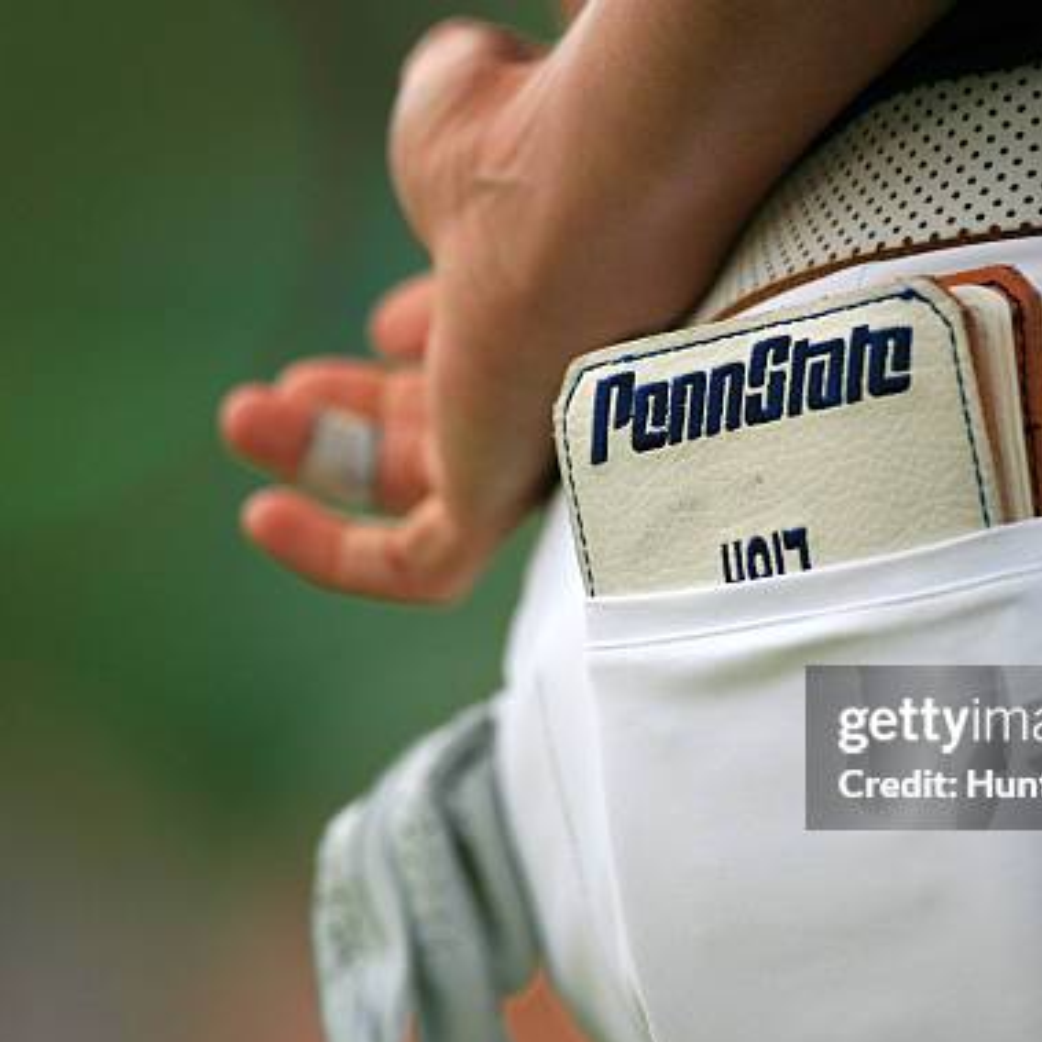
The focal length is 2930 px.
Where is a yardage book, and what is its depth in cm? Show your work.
Pixel: (804, 433)
Edge pixels: (567, 493), (1040, 378)
Size in the image = sqrt((1040 - 567)**2 + (493 - 378)**2) = 487 px
True size ~ 10.4 cm
Depth = focal length * true size / size in the image = 2930 * 10.4 / 487 = 62.6 cm
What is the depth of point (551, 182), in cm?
71.5
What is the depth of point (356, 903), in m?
0.899
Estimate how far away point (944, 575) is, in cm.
61.5
